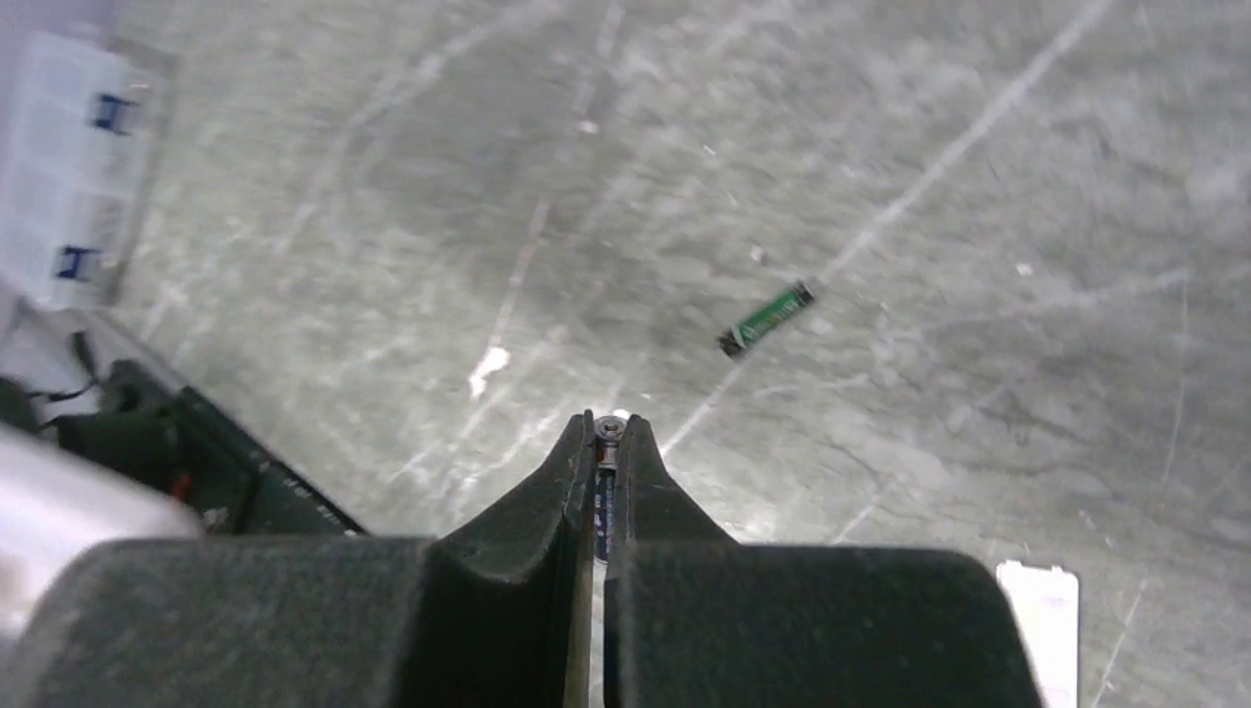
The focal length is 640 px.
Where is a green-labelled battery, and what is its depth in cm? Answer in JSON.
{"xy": [736, 339], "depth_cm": 26.6}
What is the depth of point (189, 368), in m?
0.47
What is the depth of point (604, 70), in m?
0.31
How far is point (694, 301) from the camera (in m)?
0.28
